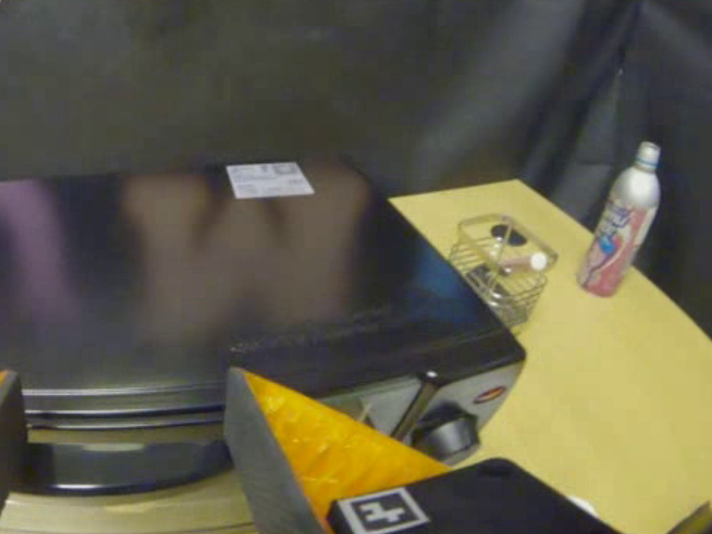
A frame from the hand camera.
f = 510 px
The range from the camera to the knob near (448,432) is 19 cm.
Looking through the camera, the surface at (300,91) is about 58 cm away.
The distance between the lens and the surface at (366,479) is 10 cm.
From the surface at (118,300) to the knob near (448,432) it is 15 cm.
